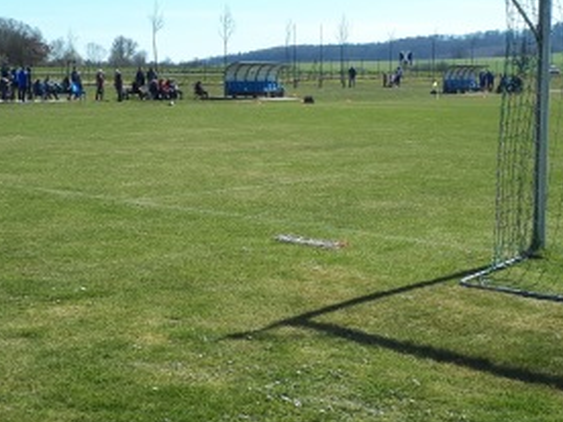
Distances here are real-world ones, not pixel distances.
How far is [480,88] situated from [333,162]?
55.0 meters

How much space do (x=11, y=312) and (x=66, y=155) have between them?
13329 mm

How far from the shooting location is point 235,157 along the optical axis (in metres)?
20.4

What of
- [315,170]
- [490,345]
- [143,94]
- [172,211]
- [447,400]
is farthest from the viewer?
[143,94]

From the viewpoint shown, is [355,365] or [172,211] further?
[172,211]

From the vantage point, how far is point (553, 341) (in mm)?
7196

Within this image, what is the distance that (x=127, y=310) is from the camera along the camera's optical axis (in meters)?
7.90

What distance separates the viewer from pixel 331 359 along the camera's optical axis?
6.72 metres

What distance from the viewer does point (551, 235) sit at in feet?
38.2

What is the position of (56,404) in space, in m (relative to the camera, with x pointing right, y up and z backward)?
(-1.32, -1.13, -5.76)

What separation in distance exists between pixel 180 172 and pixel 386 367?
11573 millimetres

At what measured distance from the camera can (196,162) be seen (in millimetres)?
19581

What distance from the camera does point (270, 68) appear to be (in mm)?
56714

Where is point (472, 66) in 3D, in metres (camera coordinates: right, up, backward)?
(14.14, 10.75, -73.46)

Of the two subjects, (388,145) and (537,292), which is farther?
(388,145)

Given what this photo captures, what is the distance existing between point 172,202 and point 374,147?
999 centimetres

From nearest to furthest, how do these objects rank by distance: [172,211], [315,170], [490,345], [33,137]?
1. [490,345]
2. [172,211]
3. [315,170]
4. [33,137]

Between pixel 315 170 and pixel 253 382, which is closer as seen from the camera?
pixel 253 382

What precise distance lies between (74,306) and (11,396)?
215 cm

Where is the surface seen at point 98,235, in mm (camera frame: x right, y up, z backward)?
(-2082, -279, -11210)

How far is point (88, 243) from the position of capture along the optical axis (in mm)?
10726

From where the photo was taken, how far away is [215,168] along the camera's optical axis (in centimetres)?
1841

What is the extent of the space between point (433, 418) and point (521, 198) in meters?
6.16
